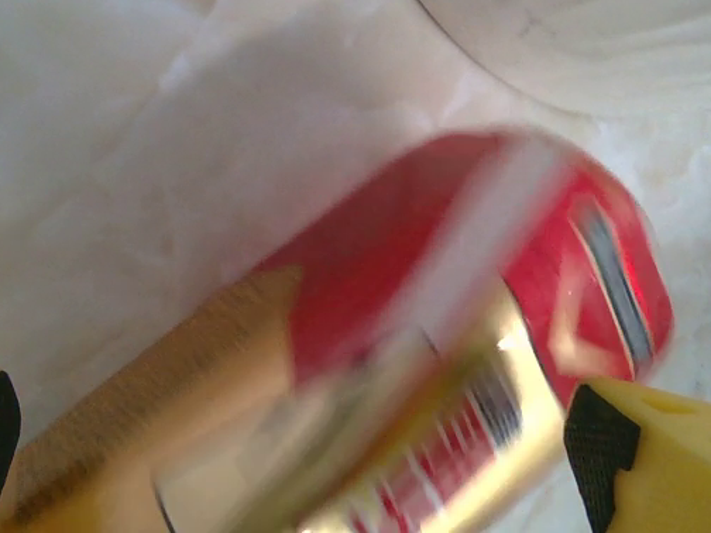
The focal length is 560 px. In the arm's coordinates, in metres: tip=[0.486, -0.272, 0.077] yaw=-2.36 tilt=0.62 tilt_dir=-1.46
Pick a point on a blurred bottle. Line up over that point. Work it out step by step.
Blurred bottle: pixel (438, 337)
Spot straight below the gripper: (291, 401)
Error right in the image ~ 0.025 m
Error up in the image ~ 0.011 m
Image right, in the arm's axes = (cos(yaw), sin(yaw)) = (cos(-2.36), sin(-2.36)) = (-0.710, -0.704)
Image up, in the arm's axes = (-sin(yaw), cos(yaw)) = (0.704, -0.710)
Move = error right * image right + error up * image up = 0.025 * (-0.710, -0.704) + 0.011 * (0.704, -0.710) = (-0.010, -0.025) m
Goal = tip + move = (0.486, -0.272) + (-0.010, -0.025) = (0.476, -0.297) m
Length of the move = sqrt((-0.010)**2 + (-0.025)**2) = 0.027 m
Lined up before moving (within 0.02 m)? 0.027 >= 0.02, so no
